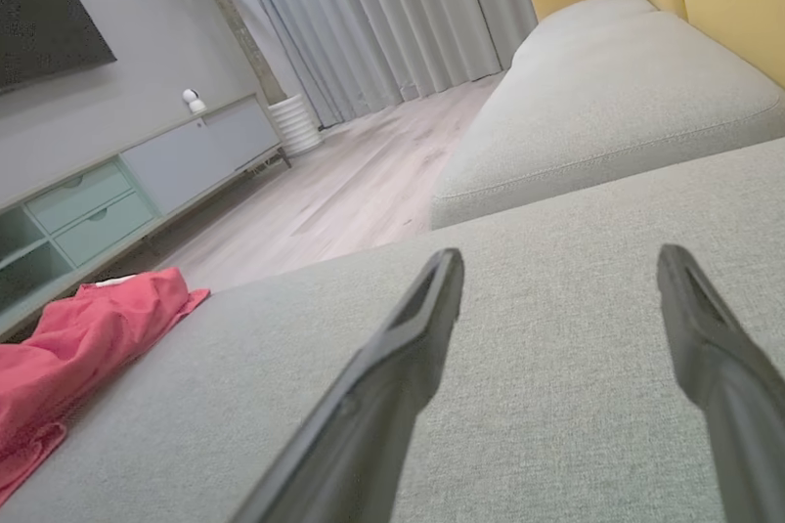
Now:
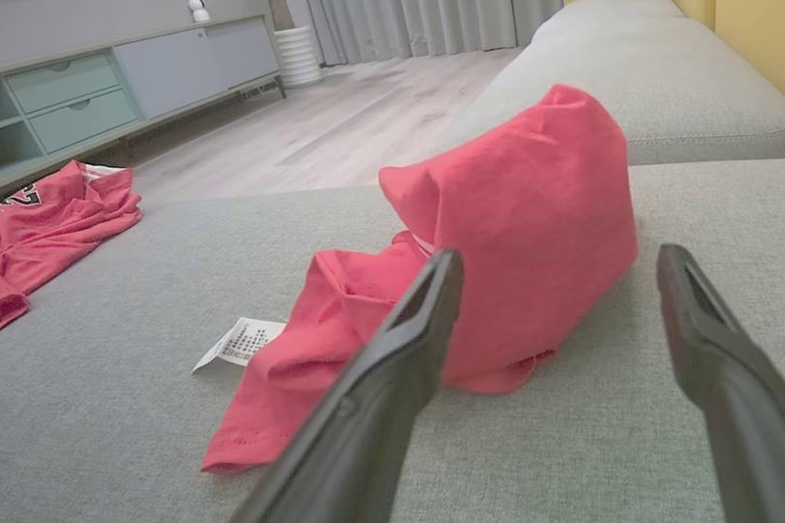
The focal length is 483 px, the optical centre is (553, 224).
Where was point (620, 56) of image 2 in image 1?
[595, 65]
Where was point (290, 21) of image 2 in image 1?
[282, 92]
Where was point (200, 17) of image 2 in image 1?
[196, 107]
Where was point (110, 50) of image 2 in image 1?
[118, 157]
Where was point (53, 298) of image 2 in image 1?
[89, 421]
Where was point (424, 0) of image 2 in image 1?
[404, 45]
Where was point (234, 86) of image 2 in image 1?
[240, 166]
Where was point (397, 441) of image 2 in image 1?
on the gripper
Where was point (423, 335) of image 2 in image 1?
on the gripper
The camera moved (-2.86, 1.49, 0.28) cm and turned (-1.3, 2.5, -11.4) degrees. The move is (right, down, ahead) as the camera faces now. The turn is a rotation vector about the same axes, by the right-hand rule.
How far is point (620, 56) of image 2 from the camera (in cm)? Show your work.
Same point in image 1: (595, 65)
Lens distortion: small
With the camera's turn undone = (595, 65) rotated by (1.3, -2.5, 11.4) degrees = (606, 63)
Parallax in x = 606 - 620 = -14 px
Pixels from centre = 606 - 553 = 53 px
Depth = (focal length × move right - pixels from centre × move ahead) / parallax = (483 × (-2.86) - 53 × 0.28) / (-14) = (-1381.38 - 14.84) / (-14) = -1396.22 / (-14) = 99.7 cm
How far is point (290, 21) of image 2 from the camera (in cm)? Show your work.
Same point in image 1: (282, 92)
Lens distortion: small
With the camera's turn undone = (282, 92) rotated by (1.3, -2.5, 11.4) degrees = (285, 22)
Parallax in x = 285 - 290 = -5 px, too small to triangulate
Depth by eye ≈ 327.3 cm
